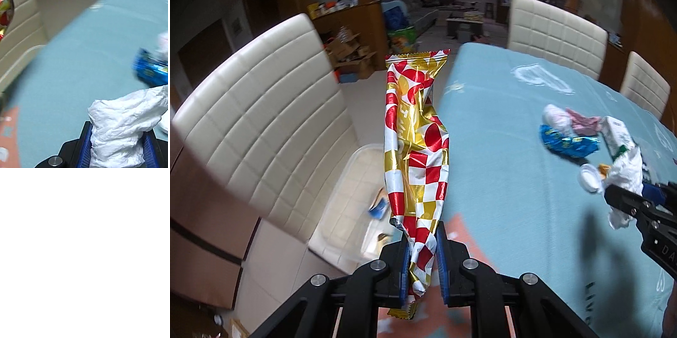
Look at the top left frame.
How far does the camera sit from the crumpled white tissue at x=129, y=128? Estimated at 9.6 centimetres.
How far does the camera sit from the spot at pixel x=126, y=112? Estimated at 9.8 centimetres.
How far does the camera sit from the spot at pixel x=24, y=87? Estimated at 25.7 centimetres.
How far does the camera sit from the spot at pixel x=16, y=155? Estimated at 19.9 centimetres.
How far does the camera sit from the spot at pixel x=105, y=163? Estimated at 9.7 centimetres.
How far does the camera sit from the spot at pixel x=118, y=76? Estimated at 23.5 centimetres.
